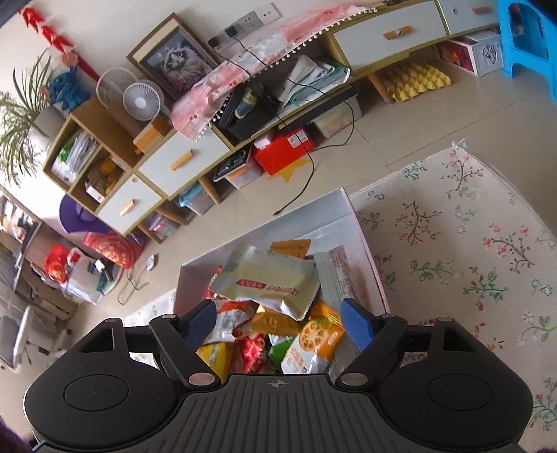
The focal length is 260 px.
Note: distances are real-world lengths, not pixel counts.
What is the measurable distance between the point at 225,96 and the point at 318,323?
0.854m

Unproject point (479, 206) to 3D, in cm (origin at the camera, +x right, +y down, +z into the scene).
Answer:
(20.7, -3.6, 20.8)

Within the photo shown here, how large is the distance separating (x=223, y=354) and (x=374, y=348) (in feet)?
0.635

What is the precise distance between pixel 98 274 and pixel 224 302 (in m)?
1.689

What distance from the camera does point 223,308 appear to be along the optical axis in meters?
0.285

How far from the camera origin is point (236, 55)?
2.496ft

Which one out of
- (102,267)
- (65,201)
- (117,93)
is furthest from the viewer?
(102,267)

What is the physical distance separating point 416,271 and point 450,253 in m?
0.040

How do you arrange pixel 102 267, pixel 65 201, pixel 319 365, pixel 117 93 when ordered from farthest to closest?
pixel 102 267, pixel 65 201, pixel 117 93, pixel 319 365

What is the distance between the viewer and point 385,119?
85.5cm

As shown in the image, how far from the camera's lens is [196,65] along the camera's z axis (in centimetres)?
87.7

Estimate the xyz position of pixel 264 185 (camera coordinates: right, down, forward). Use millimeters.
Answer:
(-59, -224, 1047)

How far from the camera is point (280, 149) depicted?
0.965m

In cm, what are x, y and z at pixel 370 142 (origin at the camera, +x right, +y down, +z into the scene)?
(32.3, -34.6, 83.1)

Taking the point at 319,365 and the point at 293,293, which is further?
the point at 293,293

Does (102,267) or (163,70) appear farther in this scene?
(102,267)

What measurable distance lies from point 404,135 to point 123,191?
1.164 metres

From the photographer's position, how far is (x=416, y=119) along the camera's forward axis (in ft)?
2.518

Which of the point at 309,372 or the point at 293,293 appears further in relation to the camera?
the point at 293,293

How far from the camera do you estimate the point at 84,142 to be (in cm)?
78.8

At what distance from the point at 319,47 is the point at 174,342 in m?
1.099

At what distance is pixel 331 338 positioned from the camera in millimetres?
161

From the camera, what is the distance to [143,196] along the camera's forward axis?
3.428ft
